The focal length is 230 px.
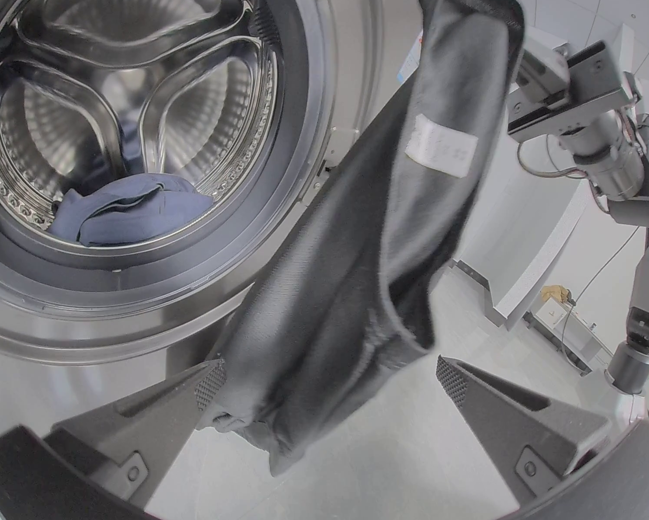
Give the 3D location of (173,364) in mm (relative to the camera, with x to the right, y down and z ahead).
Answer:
(-199, 140, 251)

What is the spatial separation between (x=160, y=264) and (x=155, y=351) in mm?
107

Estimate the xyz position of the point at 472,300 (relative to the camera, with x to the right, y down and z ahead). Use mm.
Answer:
(1184, 338, 1599)

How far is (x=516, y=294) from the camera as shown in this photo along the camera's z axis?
1.28 metres

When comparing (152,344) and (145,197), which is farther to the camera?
(145,197)

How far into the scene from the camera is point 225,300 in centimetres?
26.4

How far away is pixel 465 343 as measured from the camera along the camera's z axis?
40.27 inches

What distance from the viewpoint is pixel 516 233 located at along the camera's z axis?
6.047 ft

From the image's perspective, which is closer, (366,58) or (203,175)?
(366,58)

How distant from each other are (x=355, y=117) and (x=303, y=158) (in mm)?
83

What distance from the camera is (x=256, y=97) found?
1.238 ft

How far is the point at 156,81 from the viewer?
0.24 m

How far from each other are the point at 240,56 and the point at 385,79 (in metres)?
0.31

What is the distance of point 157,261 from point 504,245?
2.67 metres

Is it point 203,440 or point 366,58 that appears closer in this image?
point 366,58

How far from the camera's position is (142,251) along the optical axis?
0.687ft

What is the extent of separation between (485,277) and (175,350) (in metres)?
2.68

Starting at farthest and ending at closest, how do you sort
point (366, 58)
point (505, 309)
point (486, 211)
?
point (486, 211)
point (505, 309)
point (366, 58)

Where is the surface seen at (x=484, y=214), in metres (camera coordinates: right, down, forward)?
(1.602, -0.436, 1.936)

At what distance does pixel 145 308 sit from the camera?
0.18 metres

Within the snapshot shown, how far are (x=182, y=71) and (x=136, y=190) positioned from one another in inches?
8.34

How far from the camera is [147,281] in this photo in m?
0.19

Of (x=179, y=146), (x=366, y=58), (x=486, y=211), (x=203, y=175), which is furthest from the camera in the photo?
(x=486, y=211)
